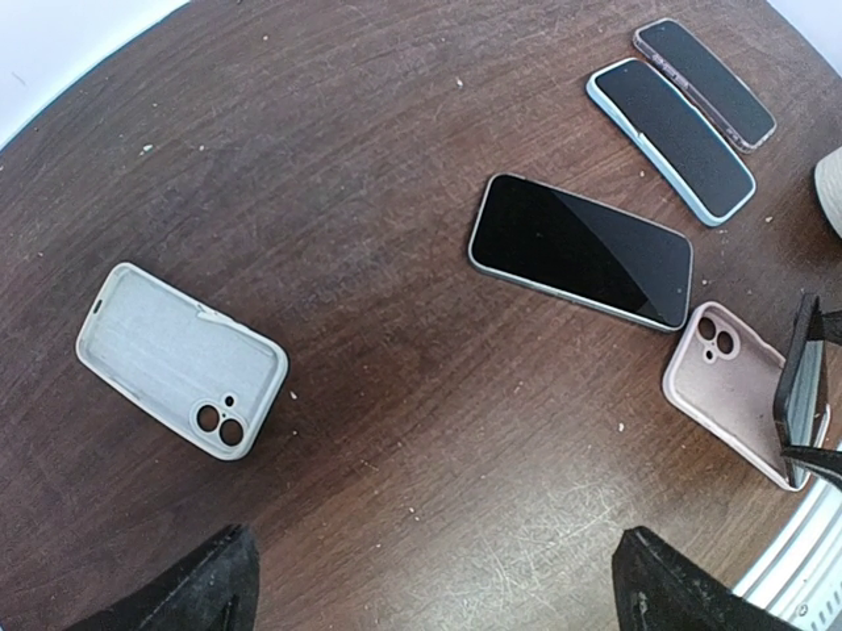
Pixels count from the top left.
[INFO] gripper-closest of the grey-white empty case located at (178, 358) and the pink case located at (734, 384): grey-white empty case
[INFO] viewer distance to the held phone located at (799, 395) (cm): 17.1
[INFO] the held phone located at (799, 395) lateral side: right
